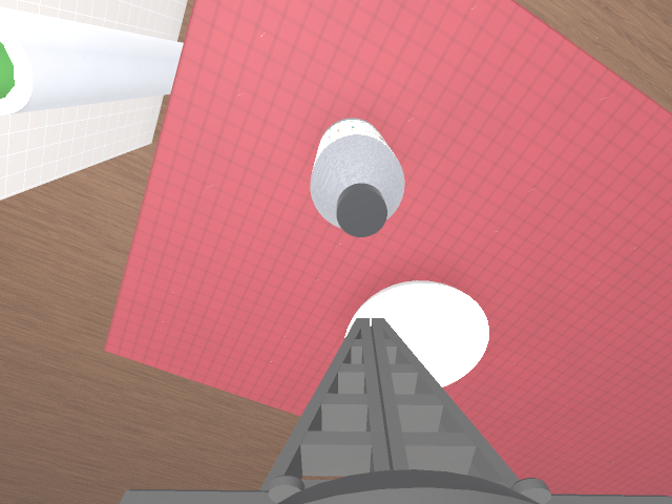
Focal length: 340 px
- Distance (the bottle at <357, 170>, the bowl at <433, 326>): 305 millimeters.
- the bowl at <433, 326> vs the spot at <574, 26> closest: The bowl at <433, 326>.
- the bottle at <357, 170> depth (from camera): 216 millimeters.
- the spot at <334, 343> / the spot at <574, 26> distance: 1171 millimeters.
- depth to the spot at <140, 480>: 2078 millimeters.
